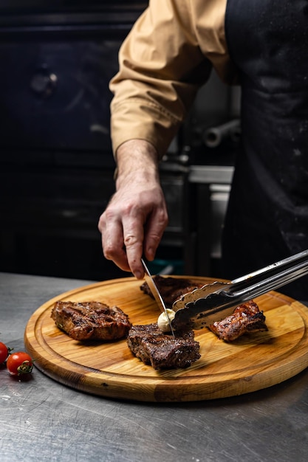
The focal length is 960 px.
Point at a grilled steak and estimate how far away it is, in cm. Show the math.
Position in the image: (91, 320)
Edge pixels: (51, 314), (131, 326)
Span in the image = √((131 - 51)² + (326 - 314)²) = 81 px
Actual span ≈ 10.5 cm
Depth = focal length × actual span / span in the image = 960 × 10.5 / 81 = 124.4 cm
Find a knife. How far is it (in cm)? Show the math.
Position in the image: (156, 294)
Edge pixels: (141, 258), (174, 337)
Span in the image = √((174 - 141)² + (337 - 258)²) = 86 px
Actual span ≈ 12.1 cm
Depth = focal length × actual span / span in the image = 960 × 12.1 / 86 = 135.1 cm
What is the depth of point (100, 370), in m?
1.155
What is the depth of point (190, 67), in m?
1.612
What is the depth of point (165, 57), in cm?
157.4
